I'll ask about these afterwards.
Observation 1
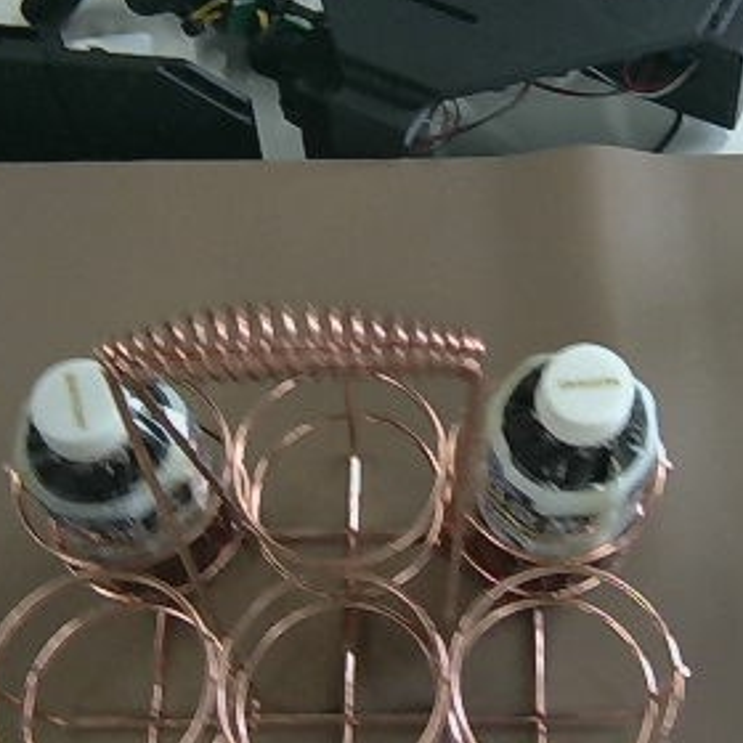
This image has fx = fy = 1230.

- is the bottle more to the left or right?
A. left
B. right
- B.
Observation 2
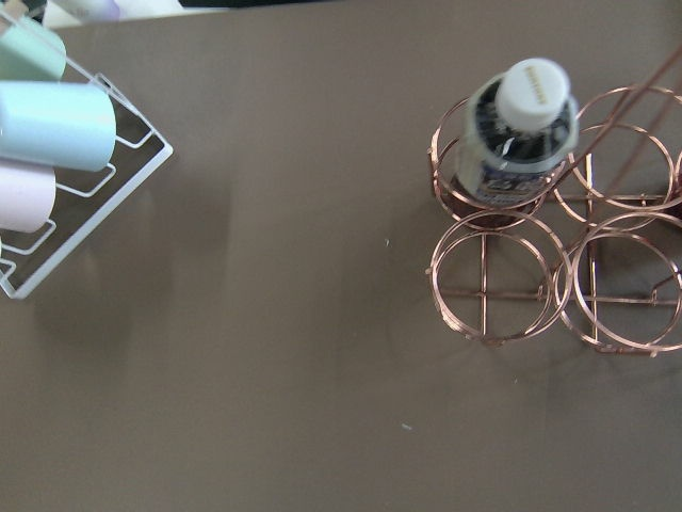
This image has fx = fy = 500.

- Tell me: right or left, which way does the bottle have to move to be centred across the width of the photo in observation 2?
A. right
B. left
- B.
